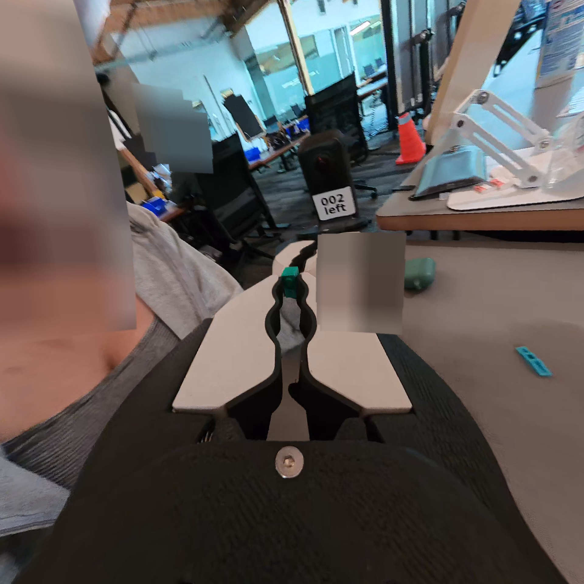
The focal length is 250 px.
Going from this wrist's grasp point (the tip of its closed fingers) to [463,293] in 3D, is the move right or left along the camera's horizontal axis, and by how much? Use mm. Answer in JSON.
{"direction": "right", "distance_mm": 239}

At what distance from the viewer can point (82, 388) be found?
0.28 m

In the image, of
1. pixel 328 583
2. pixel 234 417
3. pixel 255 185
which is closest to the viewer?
pixel 328 583

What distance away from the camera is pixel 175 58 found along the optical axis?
483.9 centimetres

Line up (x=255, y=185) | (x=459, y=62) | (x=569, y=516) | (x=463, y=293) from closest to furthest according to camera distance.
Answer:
(x=569, y=516)
(x=459, y=62)
(x=463, y=293)
(x=255, y=185)

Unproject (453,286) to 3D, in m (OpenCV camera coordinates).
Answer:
(0.235, -0.009, 0.358)

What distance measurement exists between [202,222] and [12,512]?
2038 millimetres

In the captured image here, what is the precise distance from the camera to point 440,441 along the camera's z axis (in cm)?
5.7

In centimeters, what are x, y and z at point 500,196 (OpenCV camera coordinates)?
(33.0, -15.2, 38.8)

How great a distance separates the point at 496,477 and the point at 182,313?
1.245 ft

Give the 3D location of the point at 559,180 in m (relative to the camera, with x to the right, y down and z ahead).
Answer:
(0.376, -0.156, 0.344)

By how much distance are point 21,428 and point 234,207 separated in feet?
5.95

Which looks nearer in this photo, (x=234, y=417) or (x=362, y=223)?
(x=234, y=417)

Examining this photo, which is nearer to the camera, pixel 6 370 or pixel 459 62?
pixel 6 370

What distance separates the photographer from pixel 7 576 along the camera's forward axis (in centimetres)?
21.6

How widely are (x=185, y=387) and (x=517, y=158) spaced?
0.51 m

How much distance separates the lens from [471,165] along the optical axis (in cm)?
46.7

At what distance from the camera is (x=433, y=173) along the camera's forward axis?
51.1cm

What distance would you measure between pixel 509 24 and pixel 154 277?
68.9cm

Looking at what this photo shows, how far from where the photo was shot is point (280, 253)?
0.20m

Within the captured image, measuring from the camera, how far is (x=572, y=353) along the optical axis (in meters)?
0.24

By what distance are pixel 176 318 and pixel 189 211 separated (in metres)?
1.90

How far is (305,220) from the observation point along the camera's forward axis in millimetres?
2684

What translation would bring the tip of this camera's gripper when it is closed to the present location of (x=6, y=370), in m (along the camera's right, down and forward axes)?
(-0.292, 0.089, 0.107)

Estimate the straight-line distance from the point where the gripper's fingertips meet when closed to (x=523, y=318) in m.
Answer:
0.31

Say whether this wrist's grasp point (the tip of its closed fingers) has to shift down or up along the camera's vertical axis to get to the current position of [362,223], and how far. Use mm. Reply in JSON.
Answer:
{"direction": "up", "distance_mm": 56}

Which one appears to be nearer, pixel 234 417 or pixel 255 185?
pixel 234 417
